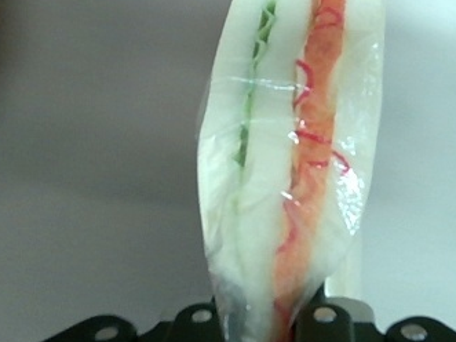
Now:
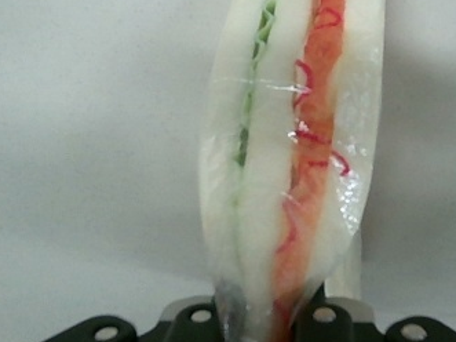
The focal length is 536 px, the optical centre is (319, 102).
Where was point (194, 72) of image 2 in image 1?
out of view
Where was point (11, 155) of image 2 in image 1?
hidden
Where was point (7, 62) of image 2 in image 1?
hidden
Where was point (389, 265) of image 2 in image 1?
out of view
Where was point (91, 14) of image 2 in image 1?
[422, 93]
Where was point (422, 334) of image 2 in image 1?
on the gripper
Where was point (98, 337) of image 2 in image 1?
on the gripper
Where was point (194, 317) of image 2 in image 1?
on the gripper
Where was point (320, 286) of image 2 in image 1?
on the gripper
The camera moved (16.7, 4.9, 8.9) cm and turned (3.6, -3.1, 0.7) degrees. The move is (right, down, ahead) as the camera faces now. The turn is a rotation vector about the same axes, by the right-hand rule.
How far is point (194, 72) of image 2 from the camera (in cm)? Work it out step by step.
Same point in image 1: out of view, so can't triangulate
Depth ≈ 21.8 cm
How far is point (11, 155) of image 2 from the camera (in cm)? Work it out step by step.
Same point in image 1: hidden, so can't triangulate
Depth ≈ 23.0 cm
